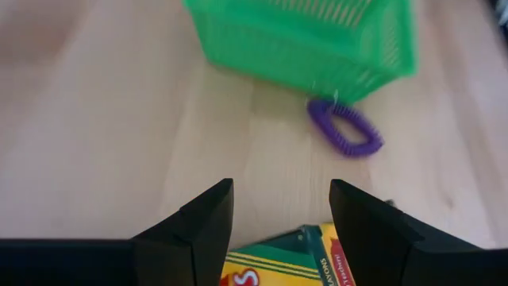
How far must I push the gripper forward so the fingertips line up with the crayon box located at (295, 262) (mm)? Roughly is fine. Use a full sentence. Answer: In the gripper's forward direction, the gap from the tips to the crayon box located at (295, 262) measures 16 mm.
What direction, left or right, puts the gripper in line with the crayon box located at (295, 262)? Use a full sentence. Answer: In the photo, the crayon box located at (295, 262) is found to the right of the gripper.
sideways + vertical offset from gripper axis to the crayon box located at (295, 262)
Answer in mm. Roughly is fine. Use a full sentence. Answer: The in-plane displacement from the gripper axis to the crayon box located at (295, 262) amounts to 12 mm to the right and 55 mm down.
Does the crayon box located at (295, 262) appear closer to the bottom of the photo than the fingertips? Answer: Yes.
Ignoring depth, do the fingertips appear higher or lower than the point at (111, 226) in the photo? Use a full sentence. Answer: The fingertips are higher in the photo.
